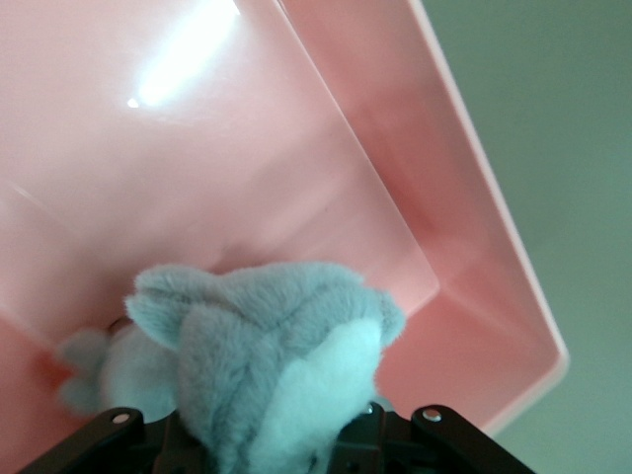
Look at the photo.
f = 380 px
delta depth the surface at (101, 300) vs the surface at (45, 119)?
0.033 meters
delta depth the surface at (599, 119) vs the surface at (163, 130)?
0.088 meters
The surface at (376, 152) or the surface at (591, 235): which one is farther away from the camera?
The surface at (591, 235)
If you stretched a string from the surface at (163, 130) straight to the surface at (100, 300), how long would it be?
0.103 meters
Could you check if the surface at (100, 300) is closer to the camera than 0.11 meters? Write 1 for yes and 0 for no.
0
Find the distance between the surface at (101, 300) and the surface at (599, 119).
0.368 meters
